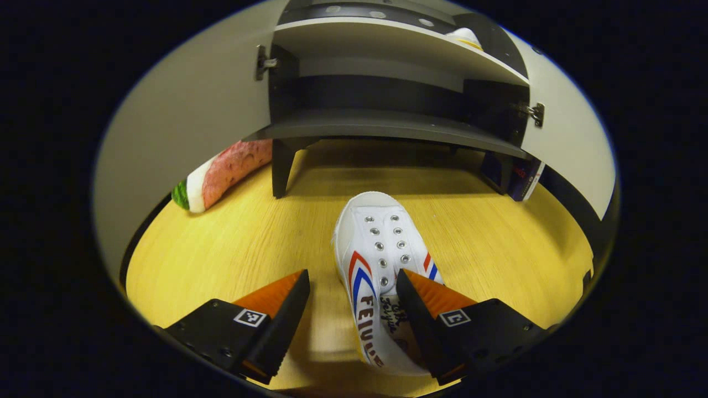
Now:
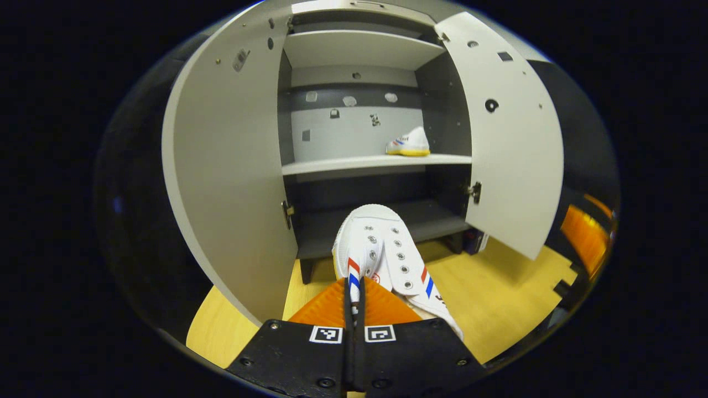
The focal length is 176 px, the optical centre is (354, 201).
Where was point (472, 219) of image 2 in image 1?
[530, 147]
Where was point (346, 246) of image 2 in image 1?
moved
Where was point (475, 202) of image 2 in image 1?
[537, 125]
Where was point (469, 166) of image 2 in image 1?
[525, 87]
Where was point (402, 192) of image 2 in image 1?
[435, 106]
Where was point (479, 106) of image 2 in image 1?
out of view
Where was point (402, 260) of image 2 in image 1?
moved
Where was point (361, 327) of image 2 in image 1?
on the gripper
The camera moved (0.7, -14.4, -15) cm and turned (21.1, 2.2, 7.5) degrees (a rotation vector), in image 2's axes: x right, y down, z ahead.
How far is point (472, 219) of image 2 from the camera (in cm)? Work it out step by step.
Same point in image 1: (530, 147)
Lens distortion: too large to triangulate
Depth by eye: about 42.5 cm
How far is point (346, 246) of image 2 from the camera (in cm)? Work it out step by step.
Same point in image 1: it moved, so can't triangulate
Depth by eye: about 16.6 cm
